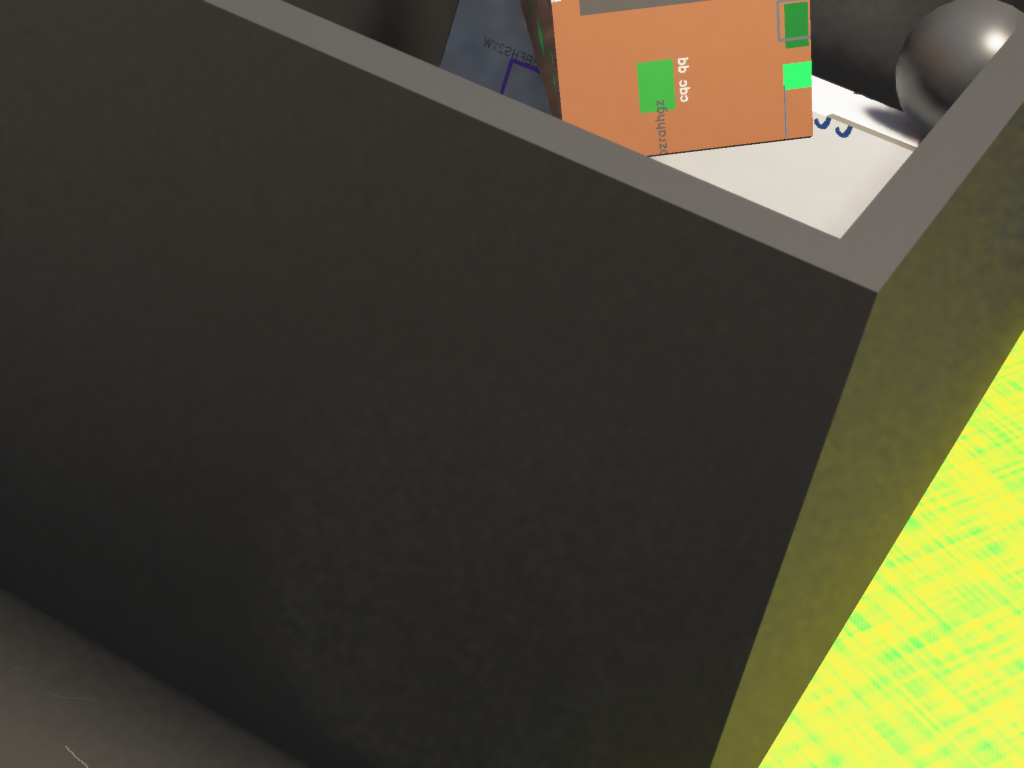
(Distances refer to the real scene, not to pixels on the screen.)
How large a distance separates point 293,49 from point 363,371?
0.079 m

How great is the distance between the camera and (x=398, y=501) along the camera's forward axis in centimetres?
44.1

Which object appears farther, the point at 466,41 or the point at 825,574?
the point at 466,41

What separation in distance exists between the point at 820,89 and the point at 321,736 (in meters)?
0.347

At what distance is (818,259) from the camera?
352mm

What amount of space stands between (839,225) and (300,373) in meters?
0.300

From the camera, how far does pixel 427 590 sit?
451mm

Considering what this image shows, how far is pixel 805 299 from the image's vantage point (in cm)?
35.5

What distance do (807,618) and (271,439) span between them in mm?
151

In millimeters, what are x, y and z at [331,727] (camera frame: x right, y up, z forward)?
(-50, -95, 499)

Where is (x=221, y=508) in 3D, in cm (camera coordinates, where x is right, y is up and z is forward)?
(-7.7, -3.3, 47.6)

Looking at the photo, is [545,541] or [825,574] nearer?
[545,541]

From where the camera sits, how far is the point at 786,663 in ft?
1.589

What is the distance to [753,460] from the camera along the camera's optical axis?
0.380 meters

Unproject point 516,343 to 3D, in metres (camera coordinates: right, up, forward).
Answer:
(0.001, 0.009, 0.397)

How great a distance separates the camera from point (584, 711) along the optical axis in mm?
444

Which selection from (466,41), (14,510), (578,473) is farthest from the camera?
(466,41)

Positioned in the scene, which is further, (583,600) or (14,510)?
(14,510)

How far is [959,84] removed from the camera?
64.8cm

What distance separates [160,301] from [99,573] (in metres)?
0.107

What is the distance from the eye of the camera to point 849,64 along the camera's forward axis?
2.467ft

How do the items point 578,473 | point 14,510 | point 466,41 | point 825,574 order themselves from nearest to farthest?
point 578,473 → point 825,574 → point 14,510 → point 466,41

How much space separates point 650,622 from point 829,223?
0.967 ft
